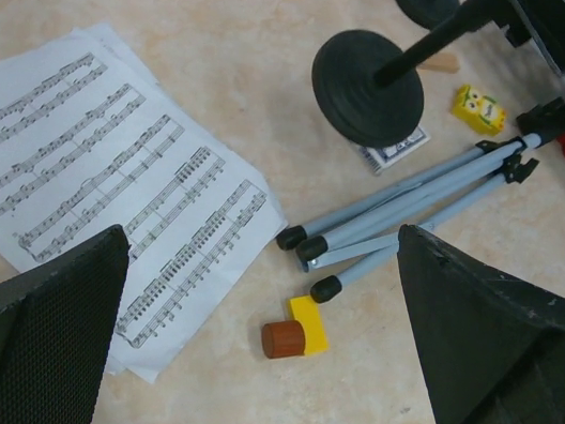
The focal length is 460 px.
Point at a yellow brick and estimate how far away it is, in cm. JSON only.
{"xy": [304, 307], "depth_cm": 41.8}
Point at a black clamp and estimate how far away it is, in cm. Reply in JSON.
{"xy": [515, 170], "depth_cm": 54.7}
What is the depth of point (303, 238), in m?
0.44
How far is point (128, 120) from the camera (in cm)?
45.4
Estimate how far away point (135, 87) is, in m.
0.47
